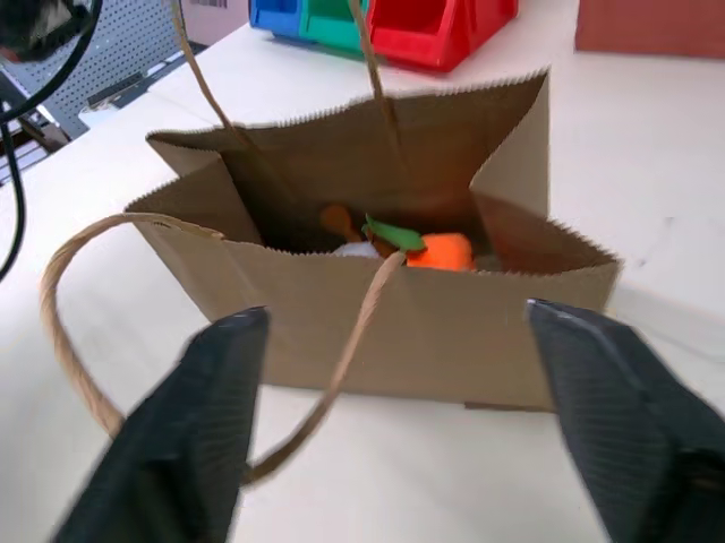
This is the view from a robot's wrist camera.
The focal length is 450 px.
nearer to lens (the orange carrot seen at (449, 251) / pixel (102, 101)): orange carrot seen at (449, 251)
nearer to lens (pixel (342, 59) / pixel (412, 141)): pixel (412, 141)
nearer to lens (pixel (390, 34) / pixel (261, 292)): pixel (261, 292)
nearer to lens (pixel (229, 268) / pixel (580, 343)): pixel (580, 343)
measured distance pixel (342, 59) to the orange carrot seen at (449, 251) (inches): 15.7
